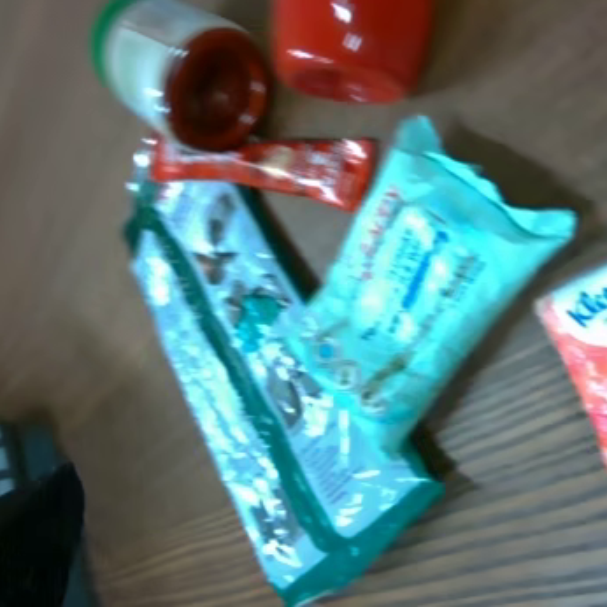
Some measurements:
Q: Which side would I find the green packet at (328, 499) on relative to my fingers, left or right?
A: left
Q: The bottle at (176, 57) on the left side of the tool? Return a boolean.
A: true
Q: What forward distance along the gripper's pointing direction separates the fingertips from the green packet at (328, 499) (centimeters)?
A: approx. 13.5 centimeters
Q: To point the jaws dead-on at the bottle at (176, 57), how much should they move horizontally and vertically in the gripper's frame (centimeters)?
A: left by 8.3 centimeters, then up by 6.0 centimeters
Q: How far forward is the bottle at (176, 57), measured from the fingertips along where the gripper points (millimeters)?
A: approx. 205 millimeters
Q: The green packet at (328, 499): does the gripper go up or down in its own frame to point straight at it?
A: down
